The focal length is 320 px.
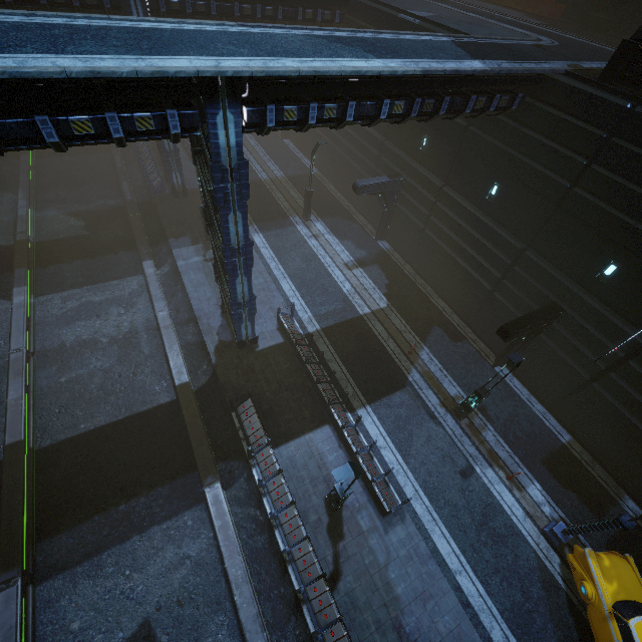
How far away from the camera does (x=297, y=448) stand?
46.1 ft

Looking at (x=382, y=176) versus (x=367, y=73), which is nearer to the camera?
(x=367, y=73)

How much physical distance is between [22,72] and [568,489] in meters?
22.2

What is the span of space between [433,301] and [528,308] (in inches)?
228

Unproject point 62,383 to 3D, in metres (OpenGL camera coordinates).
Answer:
(-12.67, -3.07, -15.74)

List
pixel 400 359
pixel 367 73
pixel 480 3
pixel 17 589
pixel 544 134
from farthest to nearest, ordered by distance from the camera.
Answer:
pixel 480 3 → pixel 400 359 → pixel 544 134 → pixel 17 589 → pixel 367 73

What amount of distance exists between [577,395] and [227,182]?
1789 centimetres

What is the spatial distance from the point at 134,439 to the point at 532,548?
56.6 ft

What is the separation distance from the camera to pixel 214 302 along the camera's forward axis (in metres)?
18.7

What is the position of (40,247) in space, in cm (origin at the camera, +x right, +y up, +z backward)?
(-1862, 490, -2131)

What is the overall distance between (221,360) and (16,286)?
12.9m

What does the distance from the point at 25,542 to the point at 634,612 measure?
68.8ft

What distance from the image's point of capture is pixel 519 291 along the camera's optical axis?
16266mm

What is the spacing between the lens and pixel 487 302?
18.2 meters

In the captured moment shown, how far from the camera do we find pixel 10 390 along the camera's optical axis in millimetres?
14516

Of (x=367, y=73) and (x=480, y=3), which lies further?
(x=480, y=3)

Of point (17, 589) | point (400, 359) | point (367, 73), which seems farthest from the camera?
point (400, 359)

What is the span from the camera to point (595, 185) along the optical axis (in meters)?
12.2

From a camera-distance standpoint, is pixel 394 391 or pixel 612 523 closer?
pixel 612 523

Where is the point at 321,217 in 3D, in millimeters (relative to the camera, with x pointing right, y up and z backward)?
(40, 8232, -25453)

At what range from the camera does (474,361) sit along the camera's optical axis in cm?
1820

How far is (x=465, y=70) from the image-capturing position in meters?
10.3

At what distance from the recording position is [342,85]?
9.27m
